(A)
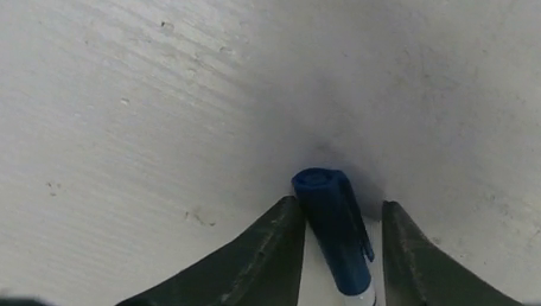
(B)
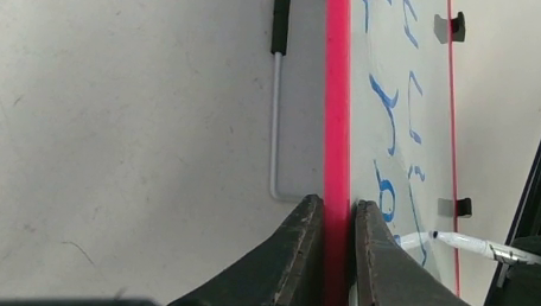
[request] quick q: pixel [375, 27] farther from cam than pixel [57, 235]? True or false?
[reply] false
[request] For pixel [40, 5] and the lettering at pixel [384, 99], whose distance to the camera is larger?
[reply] pixel [40, 5]
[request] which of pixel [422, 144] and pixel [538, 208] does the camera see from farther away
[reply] pixel [538, 208]
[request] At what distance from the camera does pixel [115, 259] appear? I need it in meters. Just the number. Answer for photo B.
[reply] 0.272
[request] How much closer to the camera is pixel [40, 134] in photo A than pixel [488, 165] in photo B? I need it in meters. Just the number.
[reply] 0.293
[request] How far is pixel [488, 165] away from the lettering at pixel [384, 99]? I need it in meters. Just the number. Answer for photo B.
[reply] 0.299
